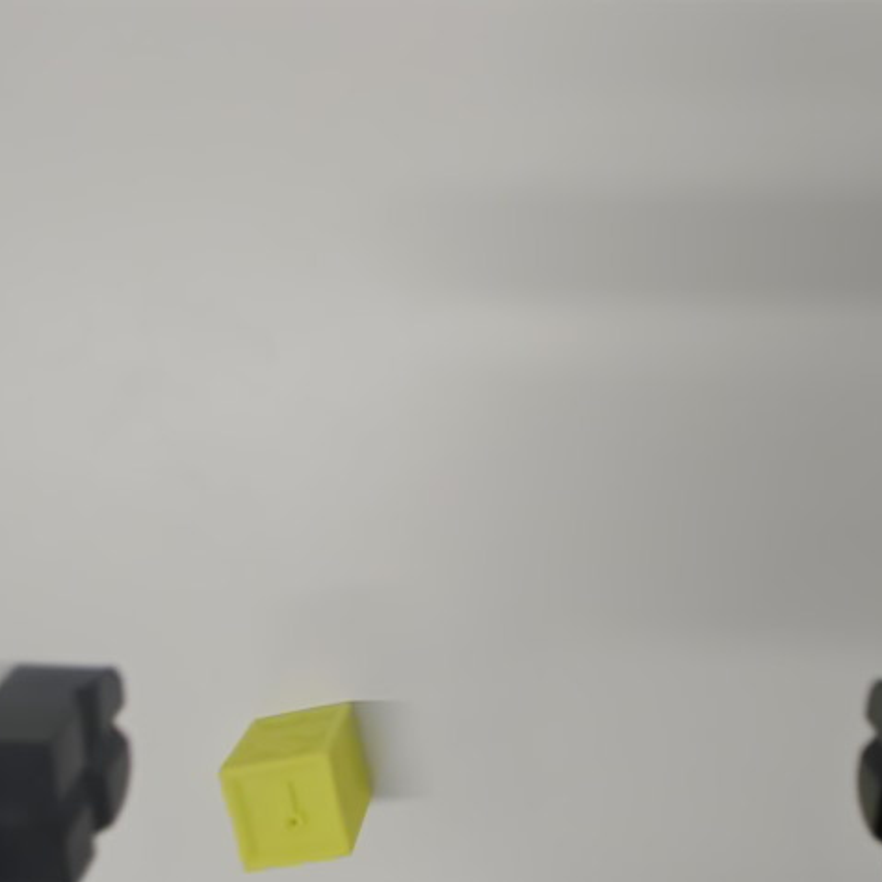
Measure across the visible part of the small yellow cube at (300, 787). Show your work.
Actual span ≈ 7.6 cm
Endpoints: (226, 803), (372, 773)
Span in the image = sqrt((372 - 226)^2 + (803 - 773)^2) = 149 px
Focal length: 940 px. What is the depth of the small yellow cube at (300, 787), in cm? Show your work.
Depth = focal length * actual span / span in the image = 940 * 7.6 / 149 = 47.9 cm
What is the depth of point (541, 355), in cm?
46.1
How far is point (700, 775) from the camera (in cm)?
49.6
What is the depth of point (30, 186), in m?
0.453
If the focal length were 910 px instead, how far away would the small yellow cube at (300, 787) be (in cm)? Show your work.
Depth = focal length * actual span / span in the image = 910 * 7.6 / 149 = 46.4 cm
